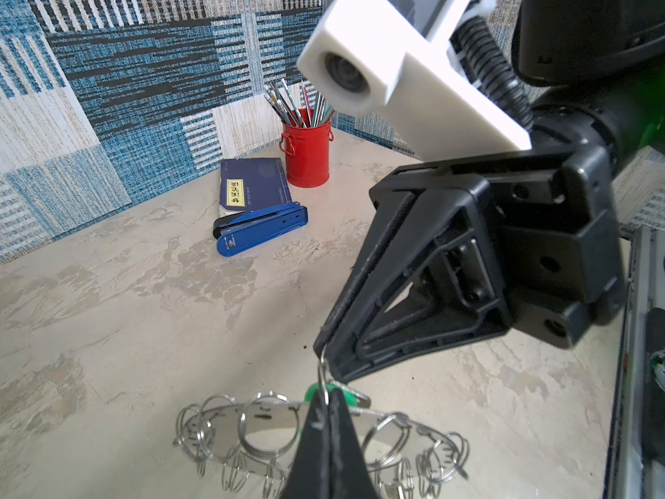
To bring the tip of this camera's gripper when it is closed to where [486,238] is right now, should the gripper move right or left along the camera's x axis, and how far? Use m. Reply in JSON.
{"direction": "right", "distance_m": 0.062}

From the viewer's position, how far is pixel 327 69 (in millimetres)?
103

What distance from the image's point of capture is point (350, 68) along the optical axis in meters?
0.098

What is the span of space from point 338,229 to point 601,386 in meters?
0.370

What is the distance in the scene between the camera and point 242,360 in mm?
319

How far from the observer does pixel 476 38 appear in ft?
0.361

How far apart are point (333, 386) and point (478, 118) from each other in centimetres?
11.4

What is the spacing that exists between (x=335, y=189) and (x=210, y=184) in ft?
0.844

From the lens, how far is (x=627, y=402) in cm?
30.4

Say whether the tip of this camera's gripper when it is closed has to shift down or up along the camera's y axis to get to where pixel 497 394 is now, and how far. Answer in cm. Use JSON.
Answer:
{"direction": "down", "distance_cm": 9.5}

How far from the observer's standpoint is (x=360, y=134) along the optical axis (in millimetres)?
815

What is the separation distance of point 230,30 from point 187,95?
150mm

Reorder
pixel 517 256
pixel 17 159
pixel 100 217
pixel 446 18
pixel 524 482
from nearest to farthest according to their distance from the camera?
pixel 446 18 < pixel 517 256 < pixel 524 482 < pixel 17 159 < pixel 100 217

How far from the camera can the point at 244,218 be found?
0.450 metres

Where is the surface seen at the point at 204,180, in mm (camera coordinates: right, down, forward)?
(-269, -136, 577)

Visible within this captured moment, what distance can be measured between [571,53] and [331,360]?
15.8cm

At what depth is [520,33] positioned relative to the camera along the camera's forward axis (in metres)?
0.135

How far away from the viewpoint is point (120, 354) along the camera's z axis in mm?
320

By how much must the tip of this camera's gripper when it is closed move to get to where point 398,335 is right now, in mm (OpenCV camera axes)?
(32, -13, 28)

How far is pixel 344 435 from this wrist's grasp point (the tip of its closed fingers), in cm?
2.4

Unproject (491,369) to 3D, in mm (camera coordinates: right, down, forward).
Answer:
(178, 126, 324)

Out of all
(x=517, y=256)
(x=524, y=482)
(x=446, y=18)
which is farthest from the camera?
(x=524, y=482)

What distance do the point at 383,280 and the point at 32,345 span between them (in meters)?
0.441

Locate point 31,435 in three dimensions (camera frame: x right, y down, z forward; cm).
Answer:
(-28.7, 16.6, 26.5)

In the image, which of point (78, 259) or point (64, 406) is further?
point (78, 259)

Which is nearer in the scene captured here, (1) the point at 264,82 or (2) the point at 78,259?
(2) the point at 78,259
